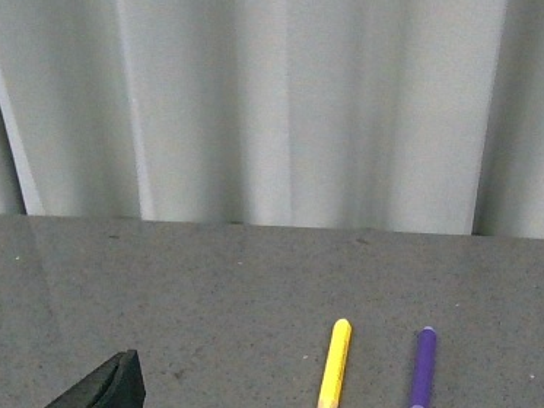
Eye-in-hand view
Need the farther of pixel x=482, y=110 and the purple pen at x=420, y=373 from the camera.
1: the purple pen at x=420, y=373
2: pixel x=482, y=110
2: pixel x=482, y=110

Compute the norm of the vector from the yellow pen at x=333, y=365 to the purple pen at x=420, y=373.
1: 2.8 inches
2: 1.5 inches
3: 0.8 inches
1: 2.8 inches

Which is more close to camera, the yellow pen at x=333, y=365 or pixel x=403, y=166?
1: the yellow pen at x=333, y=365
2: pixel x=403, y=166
1: the yellow pen at x=333, y=365

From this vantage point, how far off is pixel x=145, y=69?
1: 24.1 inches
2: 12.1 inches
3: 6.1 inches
1: 24.1 inches

